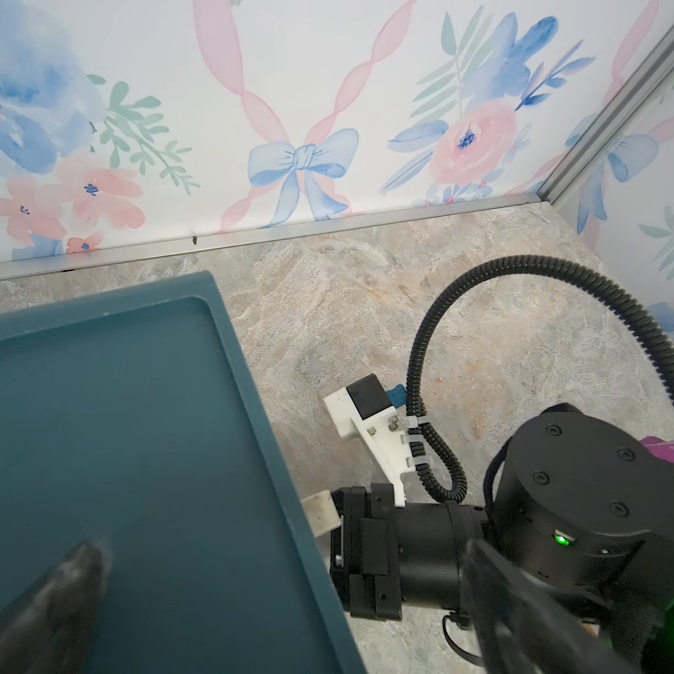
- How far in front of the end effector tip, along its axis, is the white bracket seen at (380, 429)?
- approx. 5.9 in
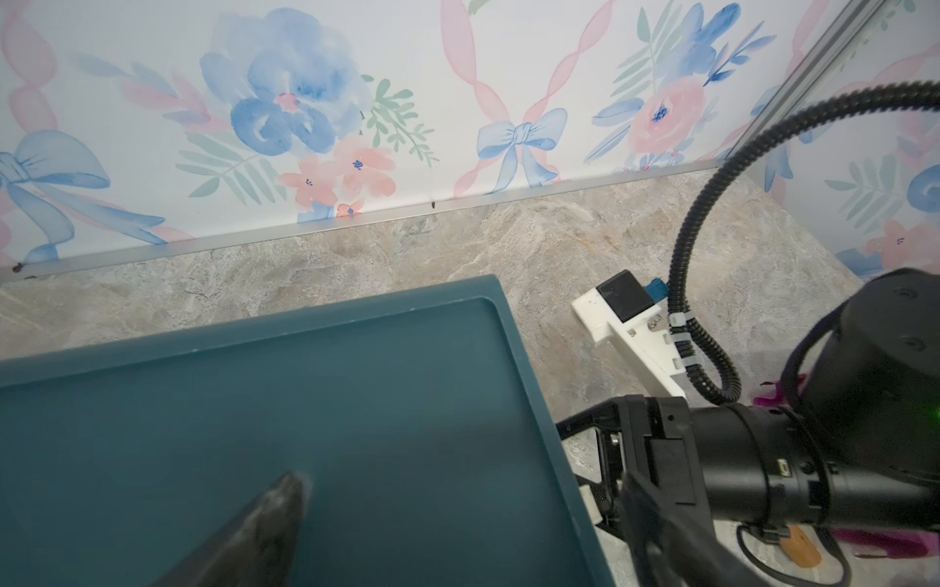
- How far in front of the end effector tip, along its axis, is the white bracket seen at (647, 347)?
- approx. 4.3 in
